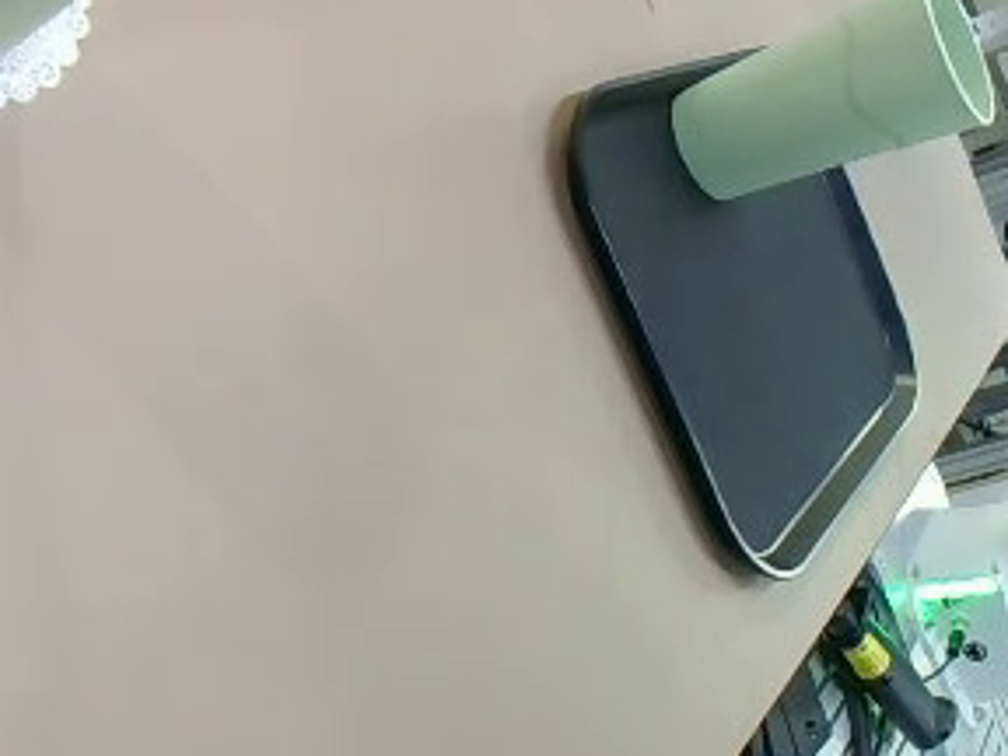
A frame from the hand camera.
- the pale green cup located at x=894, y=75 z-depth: 0.580 m
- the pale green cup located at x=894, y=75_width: 0.065 m
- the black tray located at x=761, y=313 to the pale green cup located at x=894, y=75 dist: 0.170 m
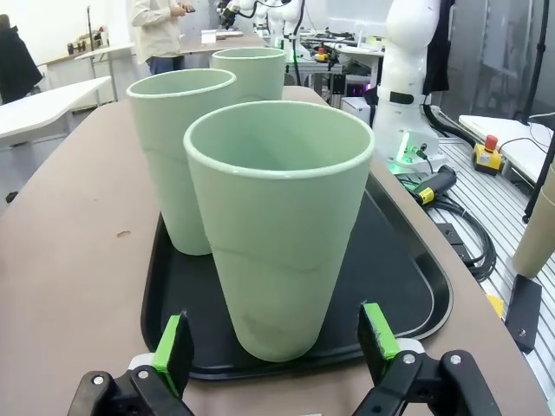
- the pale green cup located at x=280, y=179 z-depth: 0.105 m
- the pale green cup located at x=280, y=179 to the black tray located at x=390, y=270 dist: 0.215 m
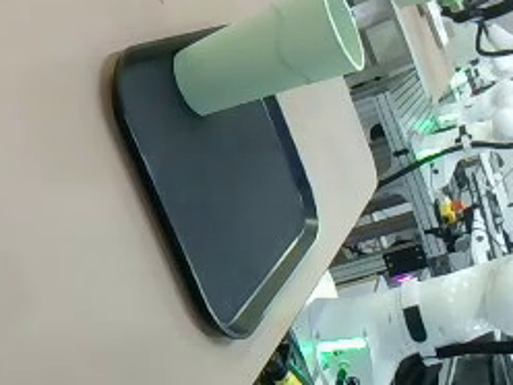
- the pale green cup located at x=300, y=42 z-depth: 0.582 m
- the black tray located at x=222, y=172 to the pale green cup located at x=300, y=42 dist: 0.162 m
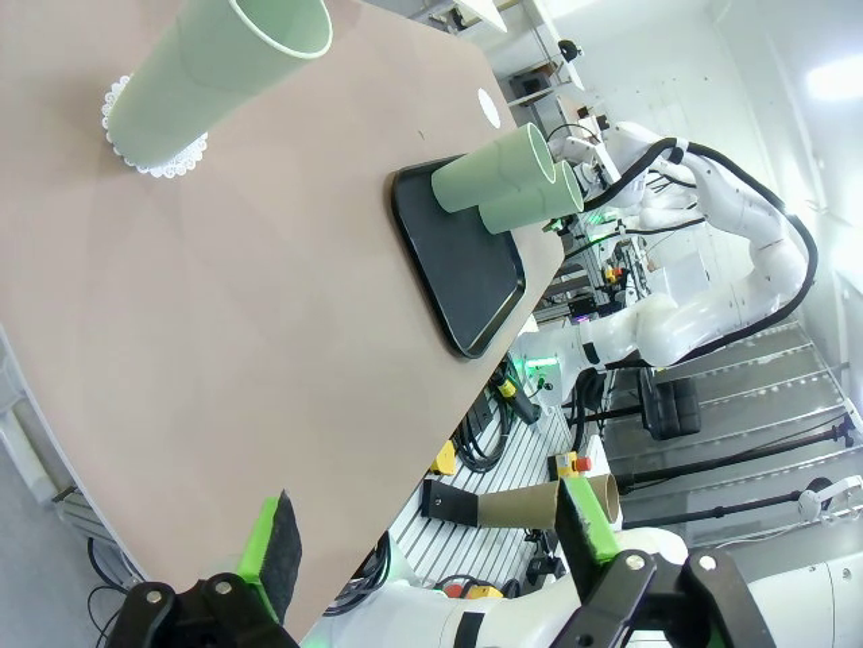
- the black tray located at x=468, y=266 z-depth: 0.704 m
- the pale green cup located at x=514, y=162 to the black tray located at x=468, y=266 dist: 0.177 m
